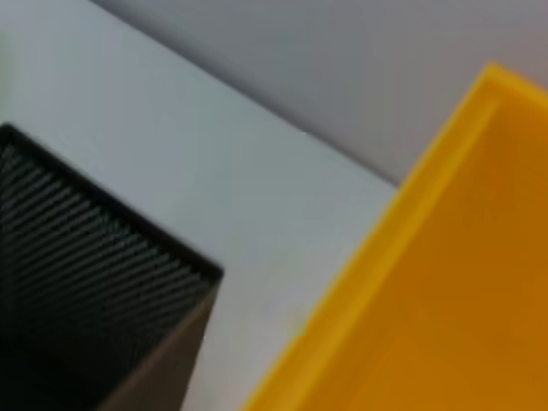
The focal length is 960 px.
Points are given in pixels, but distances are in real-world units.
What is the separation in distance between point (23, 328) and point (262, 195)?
126 millimetres

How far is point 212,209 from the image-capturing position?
39.5 centimetres

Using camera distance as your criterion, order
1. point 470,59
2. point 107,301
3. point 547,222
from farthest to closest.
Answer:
point 470,59 → point 547,222 → point 107,301

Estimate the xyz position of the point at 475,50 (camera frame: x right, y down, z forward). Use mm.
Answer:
(79, -61, 374)

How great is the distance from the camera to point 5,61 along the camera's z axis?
0.414 meters

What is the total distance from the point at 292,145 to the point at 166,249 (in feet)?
0.613

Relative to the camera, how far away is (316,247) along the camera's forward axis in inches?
15.50

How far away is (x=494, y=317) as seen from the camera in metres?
0.367

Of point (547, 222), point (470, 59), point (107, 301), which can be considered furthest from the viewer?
point (470, 59)

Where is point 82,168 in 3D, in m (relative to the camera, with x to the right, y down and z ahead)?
(-0.077, -0.015, 0.395)

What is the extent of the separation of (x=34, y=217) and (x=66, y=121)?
142mm

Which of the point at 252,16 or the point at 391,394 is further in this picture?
the point at 252,16

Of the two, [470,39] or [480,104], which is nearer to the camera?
[480,104]

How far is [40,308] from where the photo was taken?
301 mm

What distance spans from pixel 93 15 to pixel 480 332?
8.98 inches

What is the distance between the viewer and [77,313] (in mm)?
293

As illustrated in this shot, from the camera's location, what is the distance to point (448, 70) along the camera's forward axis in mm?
387

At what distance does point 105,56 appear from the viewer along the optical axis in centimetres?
43.7

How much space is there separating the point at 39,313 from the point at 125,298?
4.5 centimetres

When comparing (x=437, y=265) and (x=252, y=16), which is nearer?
(x=437, y=265)

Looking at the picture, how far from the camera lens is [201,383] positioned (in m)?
0.345

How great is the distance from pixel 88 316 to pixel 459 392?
148mm

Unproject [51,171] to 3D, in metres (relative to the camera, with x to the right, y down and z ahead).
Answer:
(-0.058, -0.009, 0.257)
